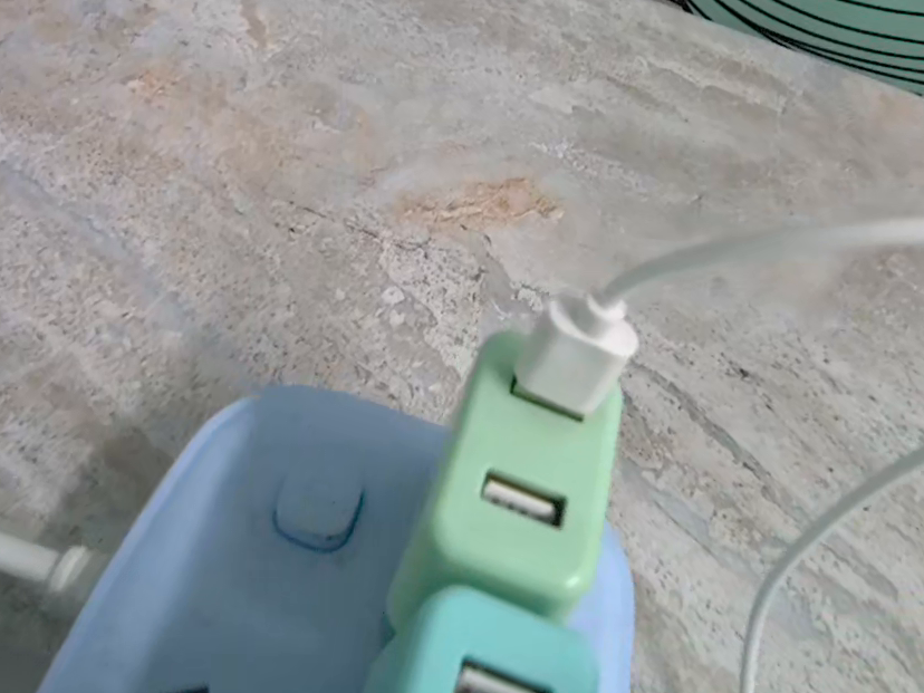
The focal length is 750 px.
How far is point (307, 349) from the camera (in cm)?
20.1
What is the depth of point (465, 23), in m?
0.299
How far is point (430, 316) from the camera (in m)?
0.217
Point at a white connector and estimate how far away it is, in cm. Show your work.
Pixel: (580, 346)
Opposite edges: (551, 406), (602, 302)
Size in pixels = √((602 − 551)² + (406 − 302)²) = 116 px
Physical size ≈ 1.7 cm
Depth = focal length × physical size / size in pixels = 750 × 1.7 / 116 = 11.0 cm
